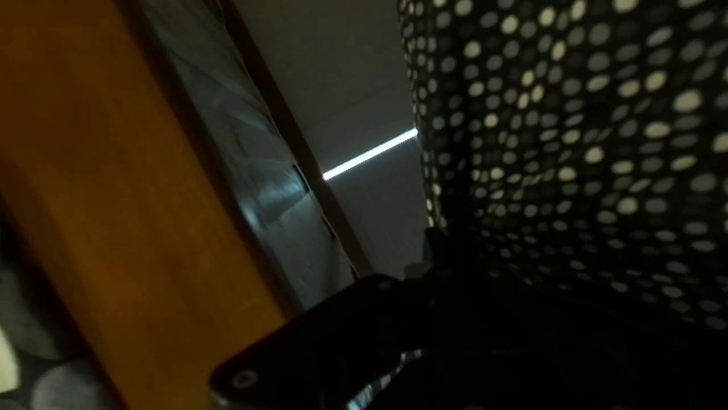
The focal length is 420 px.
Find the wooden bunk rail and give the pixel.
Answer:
(124, 193)

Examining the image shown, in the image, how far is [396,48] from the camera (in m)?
1.24
